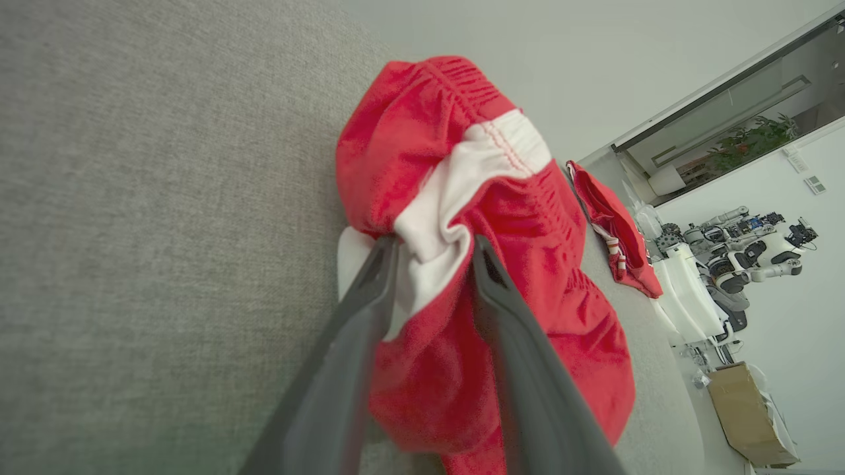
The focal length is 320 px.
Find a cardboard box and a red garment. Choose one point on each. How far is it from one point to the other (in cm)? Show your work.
Cardboard box: at (749, 417), depth ≈ 178.9 cm
Red garment: at (614, 225), depth ≈ 39.9 cm
Gap across the image ≈ 208.2 cm
Depth gap = 178.9 − 39.9 = 139.0 cm
Distance = √(gap across the image² + depth gap²) = √(208.2² + 139.0²) = 250.3 cm
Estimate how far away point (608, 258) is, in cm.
39.7
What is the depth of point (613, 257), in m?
0.381
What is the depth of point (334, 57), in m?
0.193
